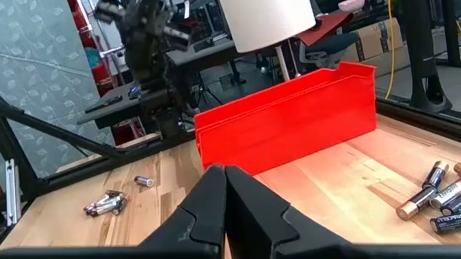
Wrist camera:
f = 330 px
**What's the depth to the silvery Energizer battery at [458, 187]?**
roughly 32.1 cm

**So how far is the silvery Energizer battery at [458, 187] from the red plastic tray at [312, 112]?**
roughly 20.8 cm

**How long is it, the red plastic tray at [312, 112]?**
roughly 28.2 cm

